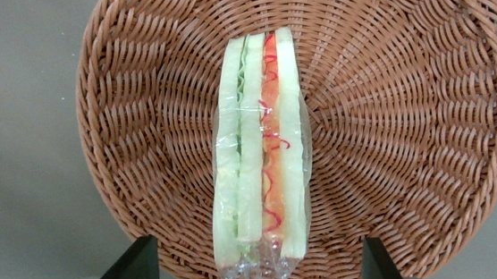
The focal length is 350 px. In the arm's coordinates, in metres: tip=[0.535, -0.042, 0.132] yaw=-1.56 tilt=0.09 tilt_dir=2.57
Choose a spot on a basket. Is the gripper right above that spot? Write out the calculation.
Basket: pixel (420, 91)
Going straight down, the gripper lands at: (264, 232)
Error right in the image: about 0.107 m
Error up in the image: about 0.056 m
Image right, in the arm's axes = (cos(yaw), sin(yaw)) = (cos(-1.56), sin(-1.56)) = (0.011, -1.000)
Image up, in the arm's axes = (-sin(yaw), cos(yaw)) = (1.000, 0.011)
Move = error right * image right + error up * image up = 0.107 * (0.011, -1.000) + 0.056 * (1.000, 0.011) = (0.057, -0.106) m
Goal = tip + move = (0.535, -0.042) + (0.057, -0.106) = (0.592, -0.148) m
Distance to move = sqrt(0.057^2 + (-0.106)^2) = 0.120 m
Lined up (within 0.02 m)? 0.120 >= 0.02, so no
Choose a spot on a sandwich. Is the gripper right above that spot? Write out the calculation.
Sandwich: pixel (261, 149)
Going straight down, the gripper lands at: (264, 232)
Error right in the image: about -0.004 m
Error up in the image: about 0.035 m
Image right, in the arm's axes = (cos(yaw), sin(yaw)) = (cos(-1.56), sin(-1.56)) = (0.011, -1.000)
Image up, in the arm's axes = (-sin(yaw), cos(yaw)) = (1.000, 0.011)
Move = error right * image right + error up * image up = -0.004 * (0.011, -1.000) + 0.035 * (1.000, 0.011) = (0.035, 0.004) m
Goal = tip + move = (0.535, -0.042) + (0.035, 0.004) = (0.570, -0.038) m
Distance to move = sqrt(0.035^2 + 0.004^2) = 0.035 m
Lined up (within 0.02 m)? 0.035 >= 0.02, so no
